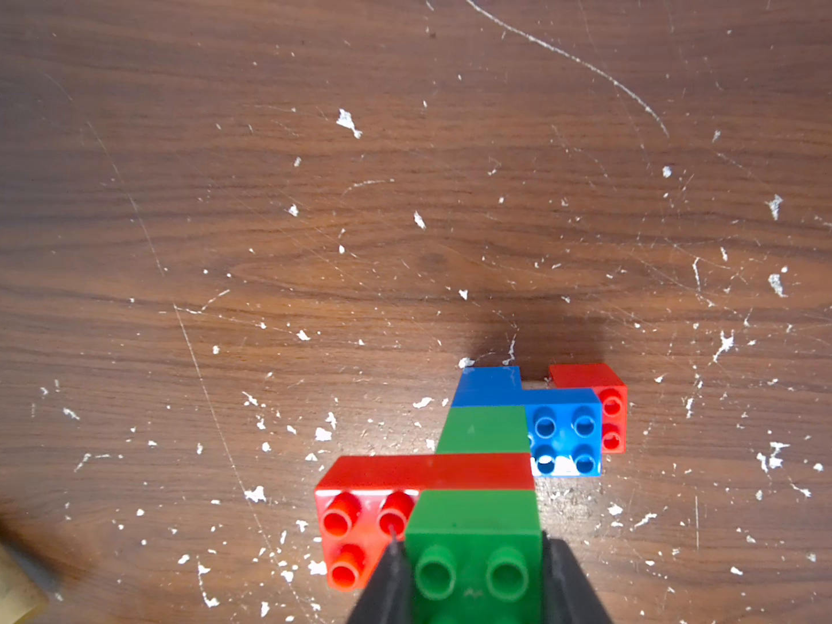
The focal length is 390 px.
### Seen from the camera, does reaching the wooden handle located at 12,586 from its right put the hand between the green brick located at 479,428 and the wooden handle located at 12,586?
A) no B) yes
B)

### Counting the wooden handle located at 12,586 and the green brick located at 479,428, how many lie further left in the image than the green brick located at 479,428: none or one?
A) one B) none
A)

